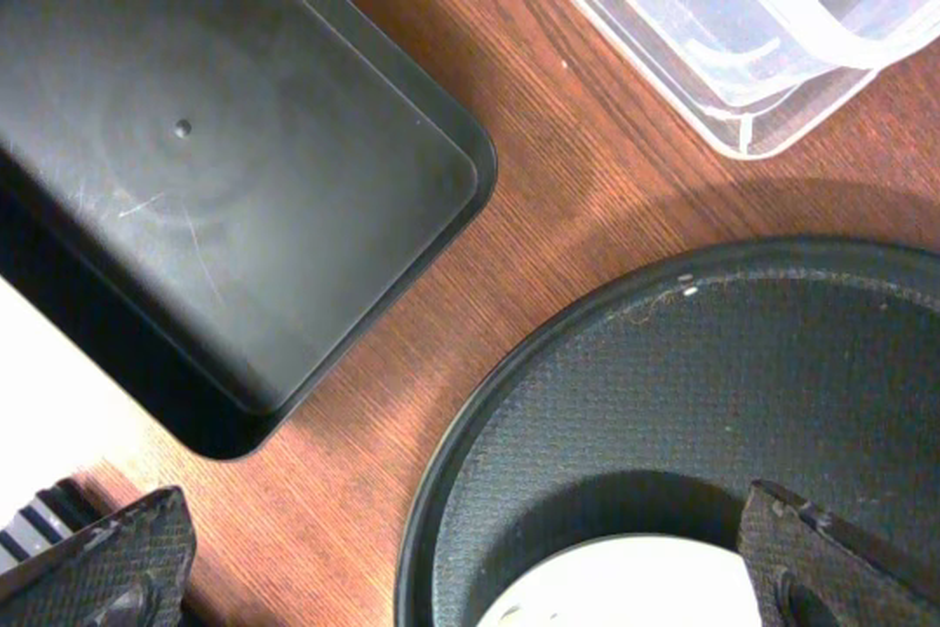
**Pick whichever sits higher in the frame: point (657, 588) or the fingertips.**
the fingertips

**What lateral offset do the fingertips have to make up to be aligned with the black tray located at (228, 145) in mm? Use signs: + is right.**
-116

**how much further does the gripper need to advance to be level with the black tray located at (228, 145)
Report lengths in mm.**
207

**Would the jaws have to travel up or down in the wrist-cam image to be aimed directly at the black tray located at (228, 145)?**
up

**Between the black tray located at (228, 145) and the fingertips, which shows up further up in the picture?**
the black tray located at (228, 145)

